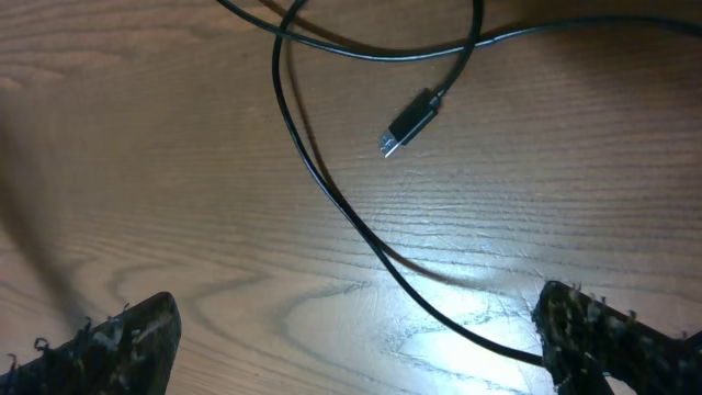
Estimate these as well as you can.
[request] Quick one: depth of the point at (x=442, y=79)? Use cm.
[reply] Somewhere near 19.8 centimetres.
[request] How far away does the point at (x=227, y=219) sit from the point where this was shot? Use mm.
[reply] Around 284 millimetres.
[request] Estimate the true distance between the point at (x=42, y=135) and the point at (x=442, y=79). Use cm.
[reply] 40.5 centimetres
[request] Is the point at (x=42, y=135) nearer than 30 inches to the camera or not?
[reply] yes
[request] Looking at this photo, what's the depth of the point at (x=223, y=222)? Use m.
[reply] I'd estimate 0.286 metres.
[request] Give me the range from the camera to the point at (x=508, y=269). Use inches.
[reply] Roughly 8.1 inches.
